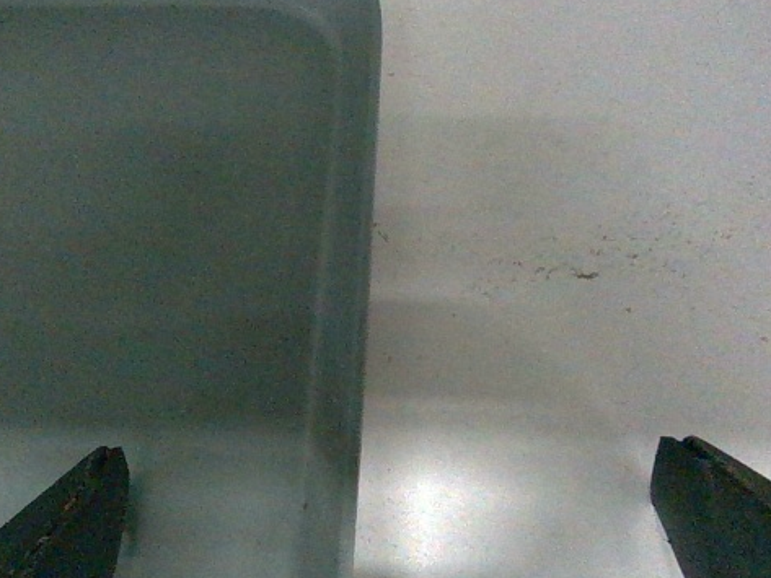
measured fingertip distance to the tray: 94 mm
